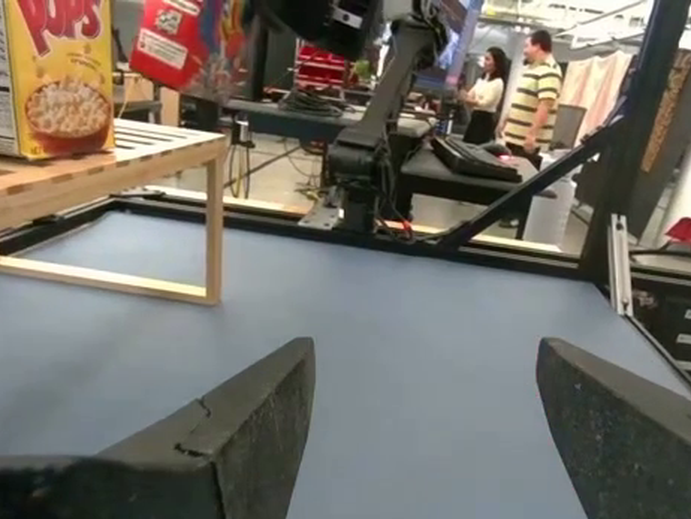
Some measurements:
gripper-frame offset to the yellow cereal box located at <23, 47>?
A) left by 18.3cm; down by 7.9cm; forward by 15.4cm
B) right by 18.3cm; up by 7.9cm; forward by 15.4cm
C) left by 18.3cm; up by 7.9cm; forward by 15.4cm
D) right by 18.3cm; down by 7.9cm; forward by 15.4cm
C) left by 18.3cm; up by 7.9cm; forward by 15.4cm
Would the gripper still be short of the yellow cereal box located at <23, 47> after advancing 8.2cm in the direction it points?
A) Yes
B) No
A) Yes
